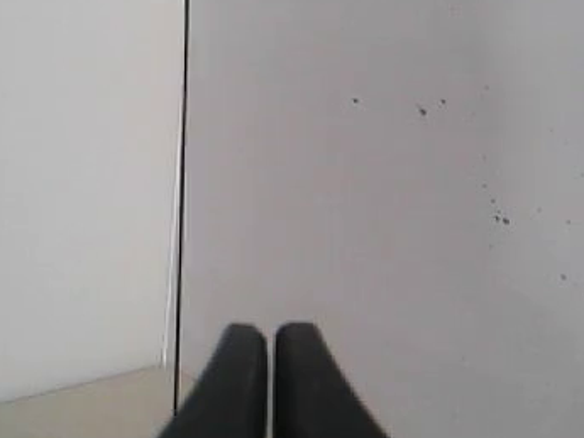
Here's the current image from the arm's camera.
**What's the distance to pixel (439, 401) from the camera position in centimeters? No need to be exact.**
~88 cm

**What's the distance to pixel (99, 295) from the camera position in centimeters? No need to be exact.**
~112 cm

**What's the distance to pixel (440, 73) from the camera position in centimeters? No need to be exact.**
~86 cm

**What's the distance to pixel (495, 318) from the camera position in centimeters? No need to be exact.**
~83 cm

